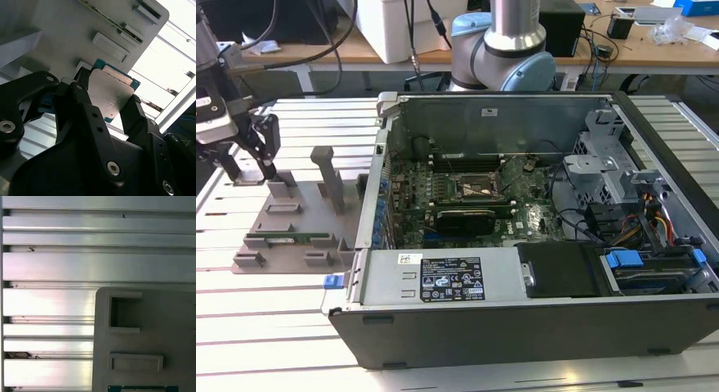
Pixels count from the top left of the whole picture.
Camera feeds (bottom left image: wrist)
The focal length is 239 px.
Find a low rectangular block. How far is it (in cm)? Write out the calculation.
Position in the image: (136, 362)
Edge pixels: (110, 361), (162, 363)
Span in the image = √((162 − 110)² + (363 − 361)²) = 52 px
Real span ≈ 5.5 cm
Distance from the camera = focal length × real span ÷ span in the image = 239 × 5.5 ÷ 52 = 25.3 cm
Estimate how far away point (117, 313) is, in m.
0.257
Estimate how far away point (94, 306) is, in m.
0.264
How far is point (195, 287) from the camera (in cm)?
26.8
